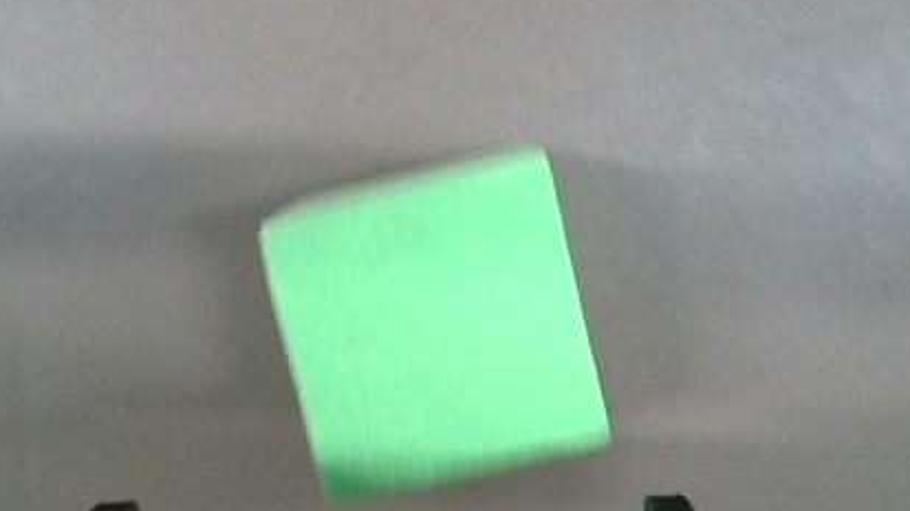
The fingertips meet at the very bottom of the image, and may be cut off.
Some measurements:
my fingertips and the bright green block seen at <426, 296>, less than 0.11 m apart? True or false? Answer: true
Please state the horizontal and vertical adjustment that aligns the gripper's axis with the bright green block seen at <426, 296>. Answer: 0.005 m right; 0.035 m up
